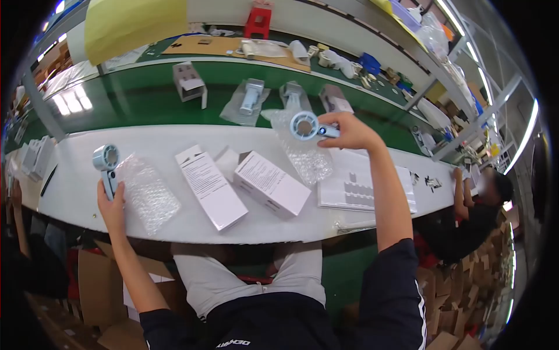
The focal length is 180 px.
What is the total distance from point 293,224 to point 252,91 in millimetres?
441

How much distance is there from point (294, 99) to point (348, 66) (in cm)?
65.3

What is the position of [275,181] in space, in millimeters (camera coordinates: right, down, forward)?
(3, 7, 379)

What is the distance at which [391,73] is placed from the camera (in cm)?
363.1

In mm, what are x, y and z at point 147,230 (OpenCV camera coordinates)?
(-278, 115, 309)

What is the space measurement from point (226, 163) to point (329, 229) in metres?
0.318

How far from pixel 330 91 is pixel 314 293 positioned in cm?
76.4

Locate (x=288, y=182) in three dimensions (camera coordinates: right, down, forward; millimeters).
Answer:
(31, 10, 385)

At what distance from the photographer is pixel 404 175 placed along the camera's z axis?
63.2 cm

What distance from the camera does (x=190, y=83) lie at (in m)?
0.468

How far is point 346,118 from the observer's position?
0.331 m

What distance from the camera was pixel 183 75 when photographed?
481 millimetres

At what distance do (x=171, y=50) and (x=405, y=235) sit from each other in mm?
1193

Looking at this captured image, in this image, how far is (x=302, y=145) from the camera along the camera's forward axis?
402 mm

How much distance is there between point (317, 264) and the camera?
647 millimetres

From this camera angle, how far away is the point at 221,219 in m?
0.313

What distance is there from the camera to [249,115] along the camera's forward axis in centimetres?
53.8

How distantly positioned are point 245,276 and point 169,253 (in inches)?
18.93
